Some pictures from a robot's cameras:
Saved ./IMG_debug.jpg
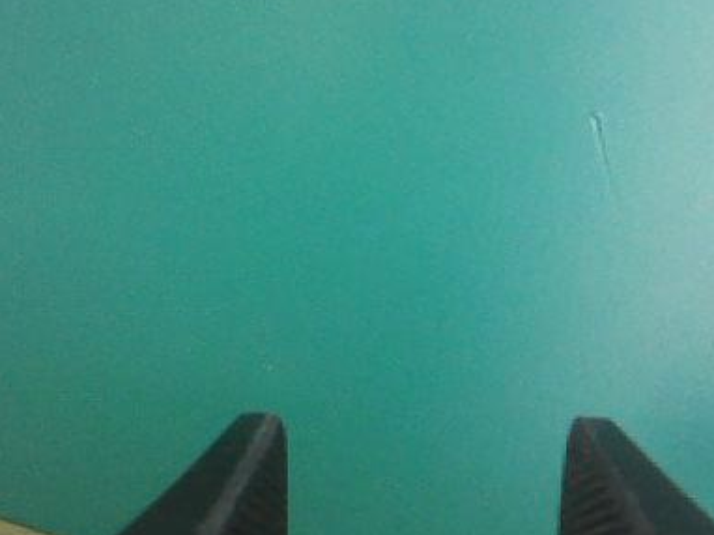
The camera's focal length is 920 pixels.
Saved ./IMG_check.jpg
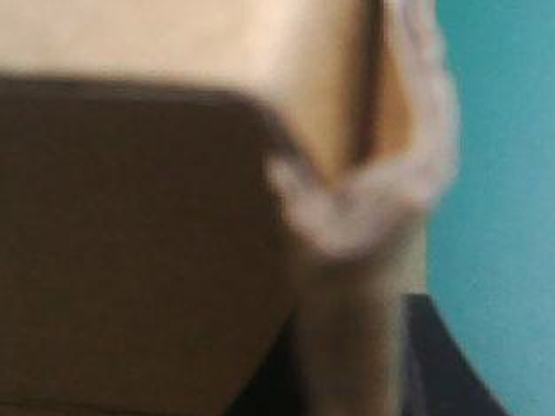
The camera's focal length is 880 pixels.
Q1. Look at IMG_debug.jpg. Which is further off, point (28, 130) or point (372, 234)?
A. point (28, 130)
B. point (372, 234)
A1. A. point (28, 130)

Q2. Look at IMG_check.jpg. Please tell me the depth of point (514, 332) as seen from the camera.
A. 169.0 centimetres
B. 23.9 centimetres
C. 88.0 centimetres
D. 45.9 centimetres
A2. B. 23.9 centimetres

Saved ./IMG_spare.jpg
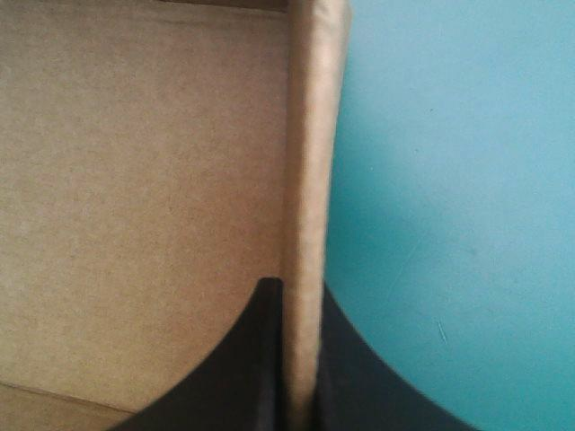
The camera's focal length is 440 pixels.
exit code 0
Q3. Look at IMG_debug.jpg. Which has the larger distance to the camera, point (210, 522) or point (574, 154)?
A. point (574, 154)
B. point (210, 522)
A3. A. point (574, 154)

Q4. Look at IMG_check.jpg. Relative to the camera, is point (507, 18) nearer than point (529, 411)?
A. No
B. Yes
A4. A. No

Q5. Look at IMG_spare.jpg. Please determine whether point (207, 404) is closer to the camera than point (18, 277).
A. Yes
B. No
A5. A. Yes

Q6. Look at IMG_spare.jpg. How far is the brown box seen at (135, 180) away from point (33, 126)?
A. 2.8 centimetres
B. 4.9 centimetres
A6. B. 4.9 centimetres

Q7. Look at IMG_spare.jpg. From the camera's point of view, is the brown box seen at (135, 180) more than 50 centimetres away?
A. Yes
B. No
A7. B. No

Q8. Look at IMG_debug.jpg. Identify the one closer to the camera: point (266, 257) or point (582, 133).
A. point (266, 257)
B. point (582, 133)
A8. B. point (582, 133)

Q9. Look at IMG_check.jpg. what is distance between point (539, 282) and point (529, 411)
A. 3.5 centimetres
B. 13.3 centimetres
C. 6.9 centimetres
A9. A. 3.5 centimetres

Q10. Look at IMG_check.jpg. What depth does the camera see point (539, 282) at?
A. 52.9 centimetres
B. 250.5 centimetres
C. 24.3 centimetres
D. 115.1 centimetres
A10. C. 24.3 centimetres

